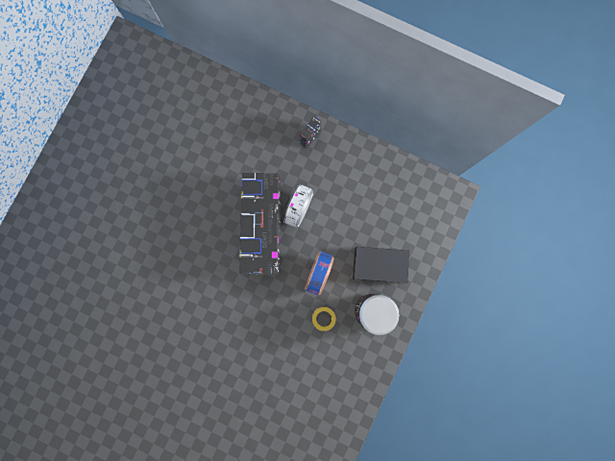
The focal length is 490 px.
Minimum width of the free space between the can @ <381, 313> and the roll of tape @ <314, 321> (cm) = 4
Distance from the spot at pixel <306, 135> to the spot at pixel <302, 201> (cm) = 14
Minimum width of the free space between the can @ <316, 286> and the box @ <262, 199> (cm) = 6
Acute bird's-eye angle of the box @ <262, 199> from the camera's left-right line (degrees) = 89
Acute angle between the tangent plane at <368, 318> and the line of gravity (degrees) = 89
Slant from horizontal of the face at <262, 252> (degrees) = 0
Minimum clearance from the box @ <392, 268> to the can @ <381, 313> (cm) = 3
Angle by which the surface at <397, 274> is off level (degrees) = 0
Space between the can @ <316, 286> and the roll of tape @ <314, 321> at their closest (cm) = 3
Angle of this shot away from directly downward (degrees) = 6
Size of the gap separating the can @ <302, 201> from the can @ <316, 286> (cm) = 7
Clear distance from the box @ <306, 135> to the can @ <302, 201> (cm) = 9
